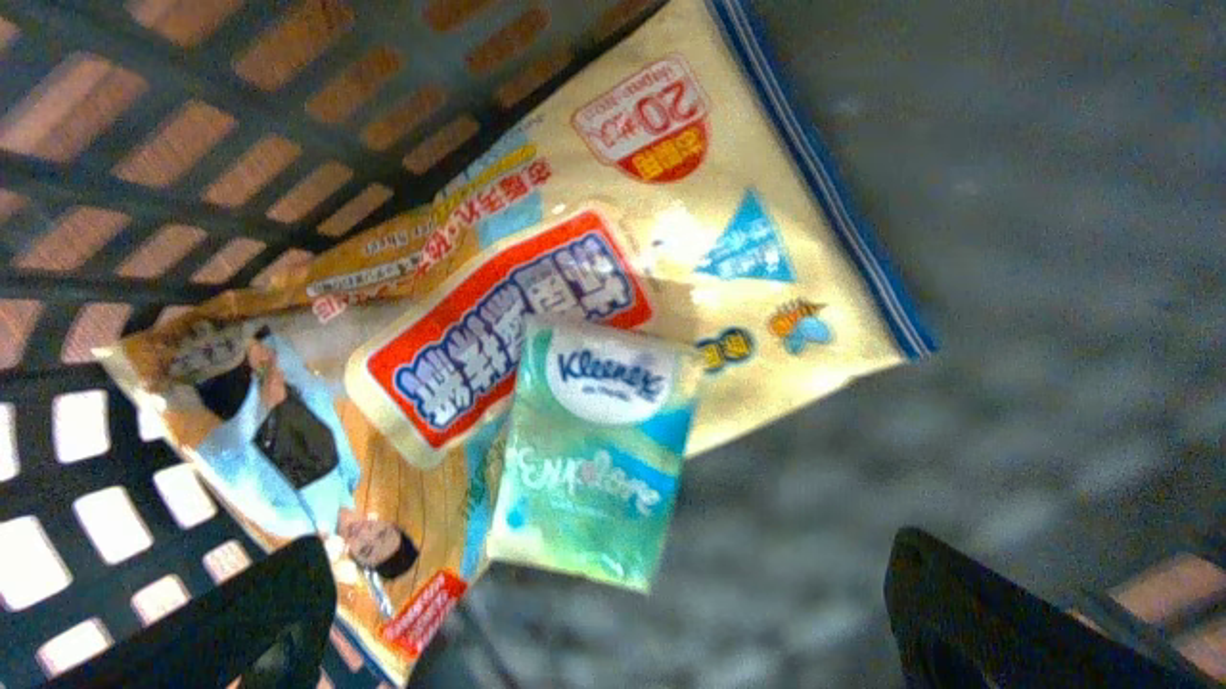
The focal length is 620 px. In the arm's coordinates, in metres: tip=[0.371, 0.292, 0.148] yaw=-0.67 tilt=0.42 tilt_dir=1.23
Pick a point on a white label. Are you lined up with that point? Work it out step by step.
White label: at (610, 376)
Where the gripper would land: (652, 449)
Offset right in the image ≈ -0.013 m
Offset up in the image ≈ 0.021 m
Image right, in the arm's axes = (cos(yaw), sin(yaw)) = (cos(-0.67), sin(-0.67)) = (0.784, -0.621)
Image up, in the arm's axes = (-sin(yaw), cos(yaw)) = (0.621, 0.784)
Move = offset right × image right + offset up × image up = -0.013 × (0.784, -0.621) + 0.021 × (0.621, 0.784) = (0.003, 0.025) m
Target = tip + move = (0.371, 0.292) + (0.003, 0.025) = (0.374, 0.317) m
Distance to move = √(0.003² + 0.025²) = 0.025 m
Lined up (within 0.02 m)? 0.025 ≥ 0.02, so no
